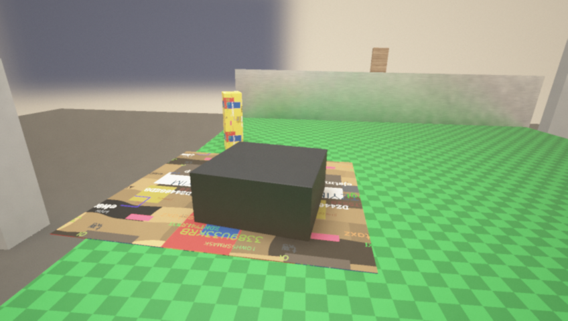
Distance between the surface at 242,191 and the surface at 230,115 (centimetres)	37
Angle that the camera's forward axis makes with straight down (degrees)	71
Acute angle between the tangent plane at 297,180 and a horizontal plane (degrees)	0
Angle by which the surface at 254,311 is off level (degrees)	0
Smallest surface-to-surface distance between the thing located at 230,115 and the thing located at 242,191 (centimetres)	18
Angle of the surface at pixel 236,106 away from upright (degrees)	0
